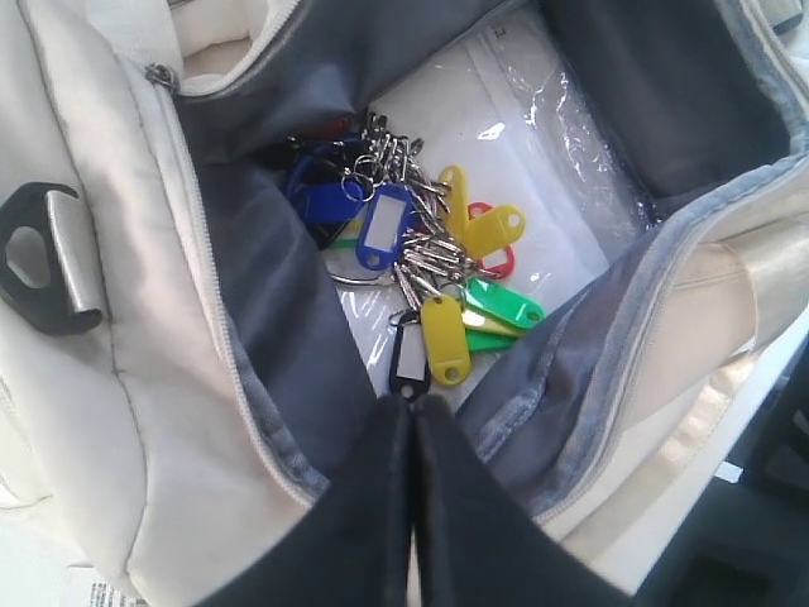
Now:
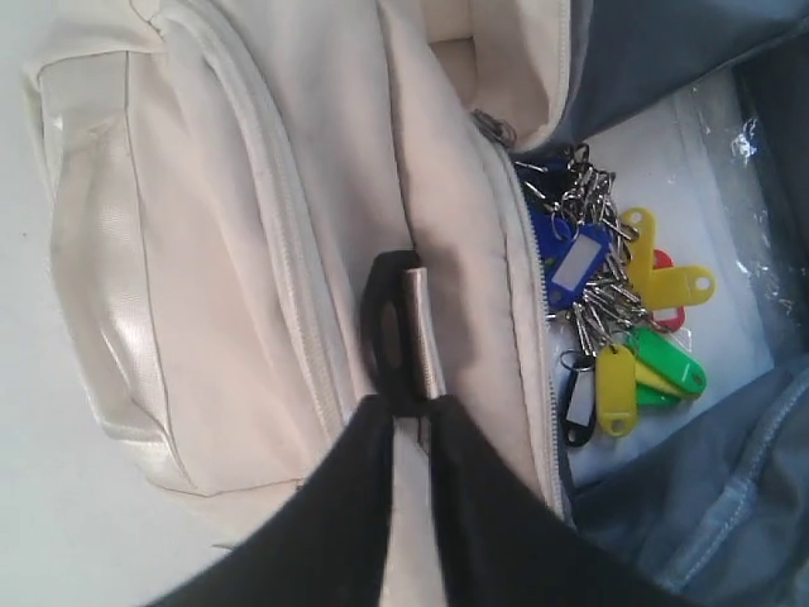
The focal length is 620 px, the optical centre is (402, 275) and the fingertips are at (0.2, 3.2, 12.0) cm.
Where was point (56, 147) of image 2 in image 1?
out of view
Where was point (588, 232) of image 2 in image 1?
[386, 191]
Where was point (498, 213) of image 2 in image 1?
[146, 139]
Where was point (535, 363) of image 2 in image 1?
[198, 270]
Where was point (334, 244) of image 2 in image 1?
out of view
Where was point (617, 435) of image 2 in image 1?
[453, 383]
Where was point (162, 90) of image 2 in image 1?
out of view
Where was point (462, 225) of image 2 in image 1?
[107, 154]
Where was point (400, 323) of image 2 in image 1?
[47, 247]
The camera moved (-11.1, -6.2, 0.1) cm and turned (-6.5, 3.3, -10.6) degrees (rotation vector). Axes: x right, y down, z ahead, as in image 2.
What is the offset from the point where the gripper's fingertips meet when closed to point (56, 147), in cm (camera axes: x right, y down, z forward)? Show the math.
Same point in image 1: out of view, so can't triangulate
Depth: about 28.3 cm
Right of the camera: about -15.6 cm
Down from the camera: about -5.8 cm
From the fingertips = (right, down, depth) - fingertips = (-15.6, -5.8, 28.3) - (0.2, 3.2, 12.0) = (-15.8, -9.0, 16.3) cm
If I closed now, would that point be between the fingertips? no
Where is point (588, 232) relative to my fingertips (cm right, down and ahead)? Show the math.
Same point in image 1: (386, 191)
Lens distortion: small
Corrected for the turn = (386, 191) rotated by (6.5, -3.3, 10.6) degrees = (372, 113)
Parallax in x = 372 - 588 = -216 px
Pixels from centre = 372 - 402 = -30 px
Depth = (focal length * move right - pixels from centre * move ahead) / parallax = (620 * (-11.1) - (-30) * 0.1) / (-216) = (-6882 - (-3)) / (-216) = -6879 / (-216) = 31.8 cm
Right of the camera = (x - centre x) * depth / focal length = (588 - 402) * 31.8 / 620 = 9.5 cm
Down from the camera = (y - centre y) * depth / focal length = (232 - 275) * 31.8 / 620 = -2.2 cm
From the fingertips = (right, down, depth) - fingertips = (9.5, -2.2, 31.8) - (0.2, 3.2, 12.0) = (9.3, -5.4, 19.8) cm
If I closed now, would that point be between the fingertips? no
